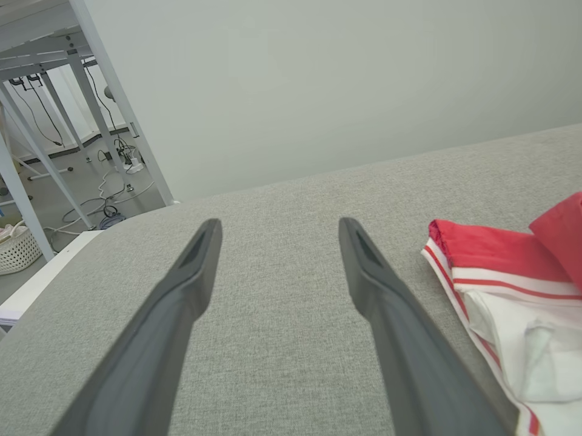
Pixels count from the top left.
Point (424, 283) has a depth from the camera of 24.1 centimeters.
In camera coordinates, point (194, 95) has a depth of 60.1 centimeters.
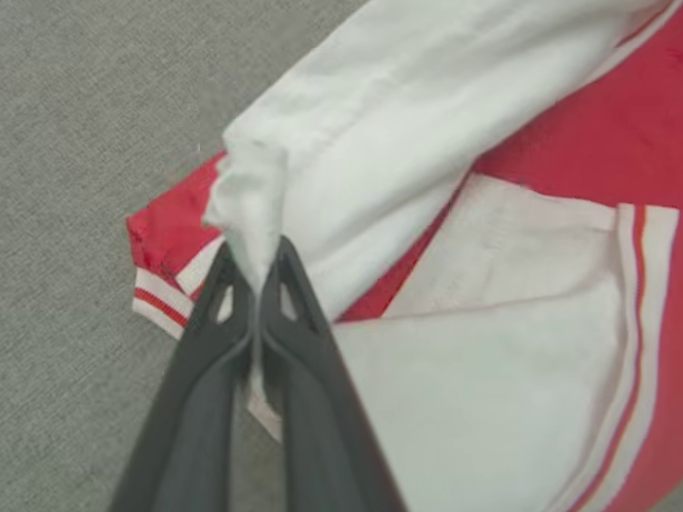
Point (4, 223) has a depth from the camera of 19.6 centimeters.
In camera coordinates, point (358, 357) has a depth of 15.8 centimeters.
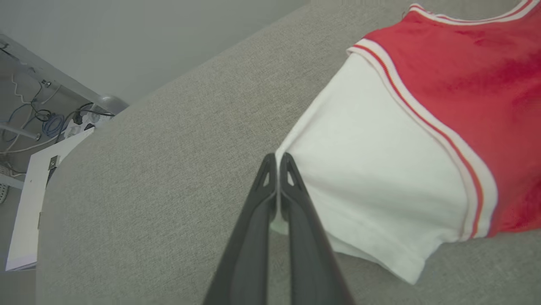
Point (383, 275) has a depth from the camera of 14.2 centimeters.
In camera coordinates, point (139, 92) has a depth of 52.5 centimeters.
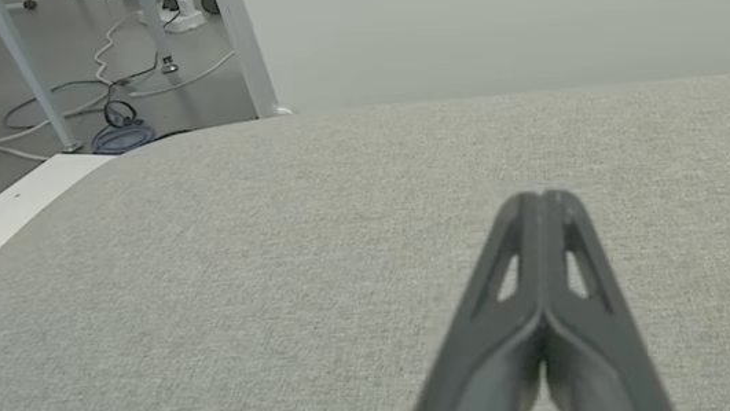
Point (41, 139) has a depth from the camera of 150.6 centimeters.
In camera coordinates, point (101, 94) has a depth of 166.0 centimeters.
